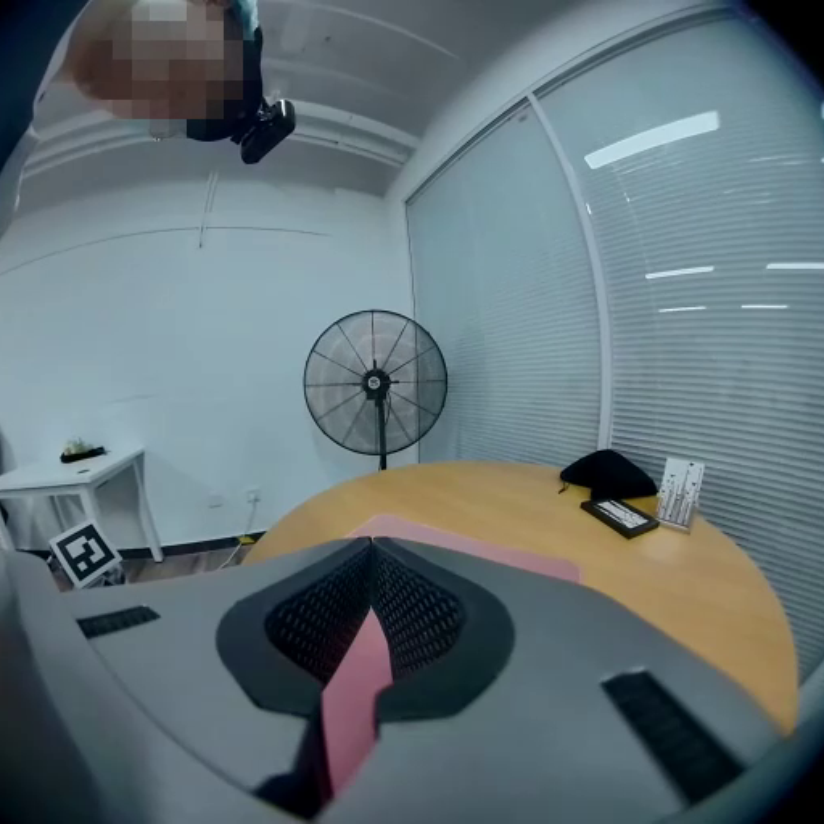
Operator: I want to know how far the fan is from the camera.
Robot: ~123 cm.
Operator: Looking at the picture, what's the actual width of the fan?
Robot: ~72 cm.
